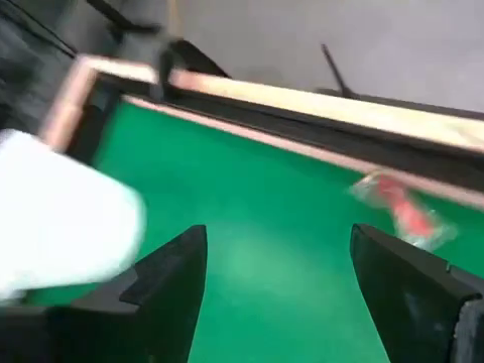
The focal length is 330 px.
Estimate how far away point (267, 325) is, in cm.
24.3
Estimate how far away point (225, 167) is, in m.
0.31
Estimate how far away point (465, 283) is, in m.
0.07
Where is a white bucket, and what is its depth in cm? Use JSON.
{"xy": [44, 223], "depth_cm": 28.1}
